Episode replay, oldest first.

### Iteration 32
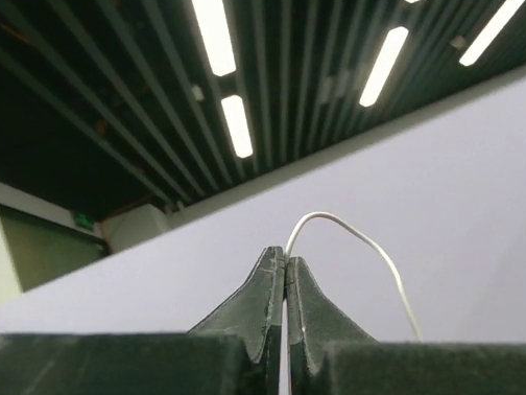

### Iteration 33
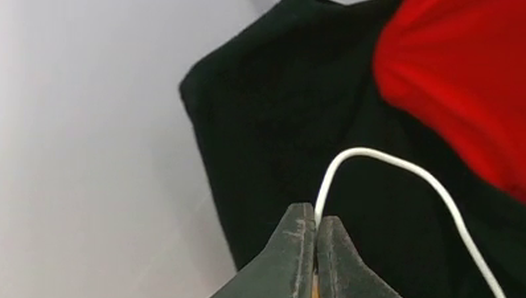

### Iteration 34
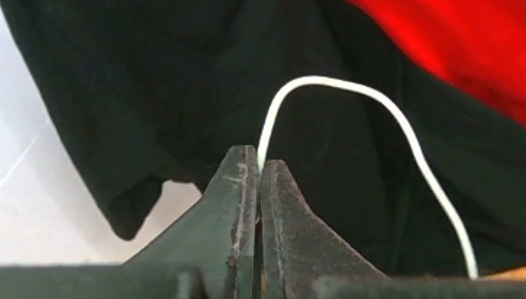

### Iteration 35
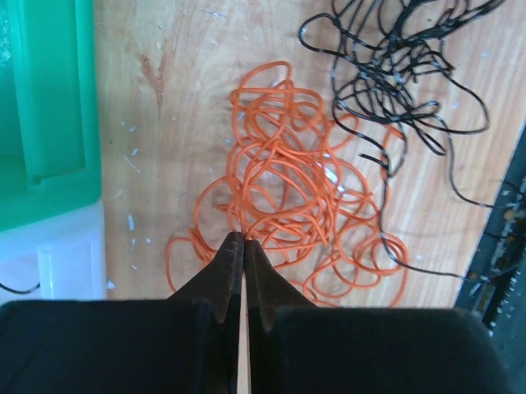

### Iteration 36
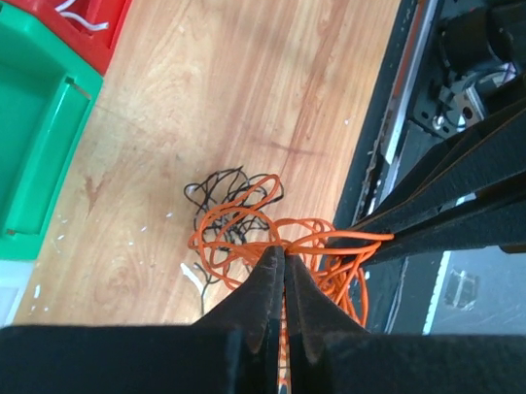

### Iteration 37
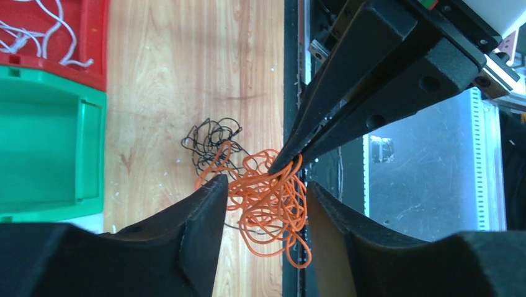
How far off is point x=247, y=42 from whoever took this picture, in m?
0.38 metres
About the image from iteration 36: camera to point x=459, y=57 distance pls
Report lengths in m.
0.42 metres
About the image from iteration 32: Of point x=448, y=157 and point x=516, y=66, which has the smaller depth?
point x=448, y=157
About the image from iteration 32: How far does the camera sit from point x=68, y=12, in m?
1.79 metres
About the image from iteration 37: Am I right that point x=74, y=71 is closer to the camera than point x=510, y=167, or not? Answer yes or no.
yes
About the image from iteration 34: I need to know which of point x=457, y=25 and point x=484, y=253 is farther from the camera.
point x=484, y=253
